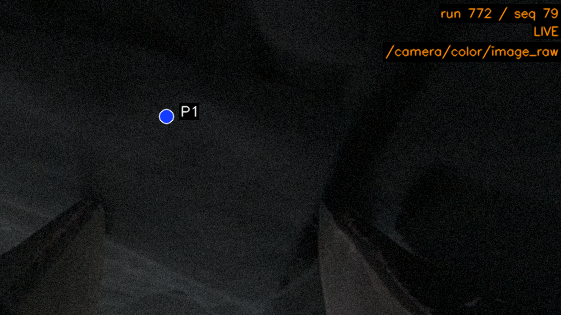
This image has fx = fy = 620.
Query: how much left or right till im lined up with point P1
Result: Left 0.01 metres
